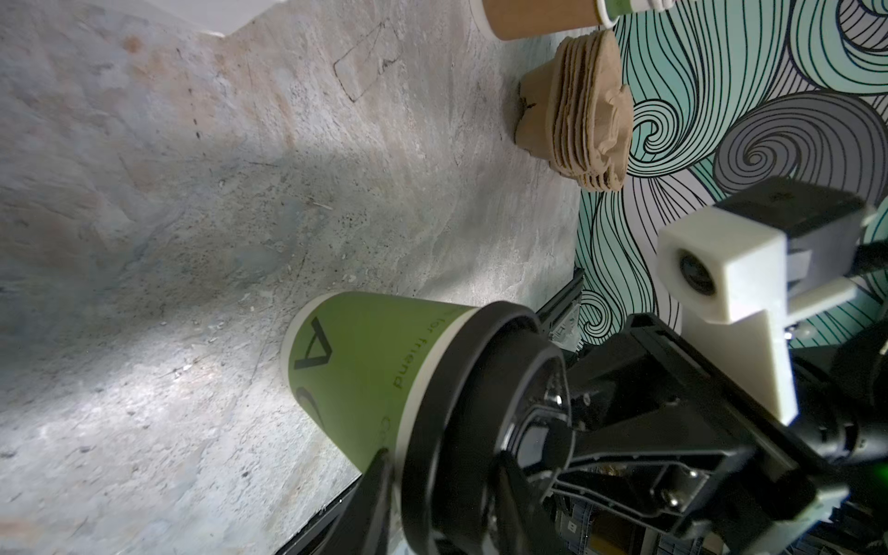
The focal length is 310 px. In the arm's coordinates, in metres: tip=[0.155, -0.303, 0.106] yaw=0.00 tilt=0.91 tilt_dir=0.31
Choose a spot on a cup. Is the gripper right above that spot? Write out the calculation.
Cup: at (356, 366)
Spot straight below the gripper: (434, 465)
Error right in the picture ~ 0.003 m
Error up in the picture ~ 0.017 m
Picture right, in the arm's axes = (cos(yaw), sin(yaw)) = (cos(0.00), sin(0.00)) = (1.000, 0.000)
Picture up, in the arm's axes = (-sin(yaw), cos(yaw)) = (0.000, 1.000)
Move = error right * picture right + error up * picture up = 0.003 * (1.000, 0.000) + 0.017 * (0.000, 1.000) = (0.003, 0.017) m
Goal = tip + move = (0.155, -0.303) + (0.003, 0.017) = (0.158, -0.286) m
Length of the move = sqrt(0.003**2 + 0.017**2) = 0.017 m
Lined up (within 0.02 m)? 0.017 < 0.02, so yes
